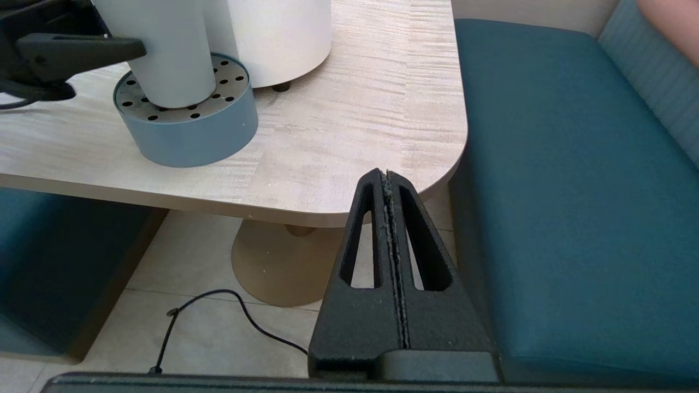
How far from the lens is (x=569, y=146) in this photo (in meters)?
0.841

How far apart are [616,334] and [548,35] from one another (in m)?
1.069

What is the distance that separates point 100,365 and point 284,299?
1.609 feet

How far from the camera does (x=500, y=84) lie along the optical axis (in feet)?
3.310

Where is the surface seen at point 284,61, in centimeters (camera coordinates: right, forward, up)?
(-7.0, 37.9, 14.6)

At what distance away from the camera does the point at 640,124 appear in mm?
916

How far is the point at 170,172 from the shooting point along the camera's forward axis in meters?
0.319

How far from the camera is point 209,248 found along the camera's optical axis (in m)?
1.125

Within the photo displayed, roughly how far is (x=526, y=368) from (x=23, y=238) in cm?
93.4

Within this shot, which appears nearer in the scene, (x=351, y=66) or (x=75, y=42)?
(x=75, y=42)

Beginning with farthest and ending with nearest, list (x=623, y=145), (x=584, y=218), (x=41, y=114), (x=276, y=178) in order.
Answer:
(x=623, y=145) → (x=584, y=218) → (x=41, y=114) → (x=276, y=178)

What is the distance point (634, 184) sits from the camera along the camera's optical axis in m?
0.764

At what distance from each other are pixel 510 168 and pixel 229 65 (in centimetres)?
65.0

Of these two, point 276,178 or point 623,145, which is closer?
point 276,178

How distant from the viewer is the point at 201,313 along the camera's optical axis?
3.240 feet

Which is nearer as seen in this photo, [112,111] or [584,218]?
[112,111]

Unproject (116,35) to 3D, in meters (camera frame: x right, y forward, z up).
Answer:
(-0.169, 0.254, 0.117)

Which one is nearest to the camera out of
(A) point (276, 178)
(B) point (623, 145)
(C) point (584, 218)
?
(A) point (276, 178)

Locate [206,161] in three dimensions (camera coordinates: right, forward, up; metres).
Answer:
(-0.132, 0.325, 0.033)

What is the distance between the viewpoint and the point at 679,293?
59.5 cm

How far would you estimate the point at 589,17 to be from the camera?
1.271 metres

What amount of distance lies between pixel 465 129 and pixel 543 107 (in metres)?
0.713

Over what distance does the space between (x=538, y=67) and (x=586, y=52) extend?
0.221m
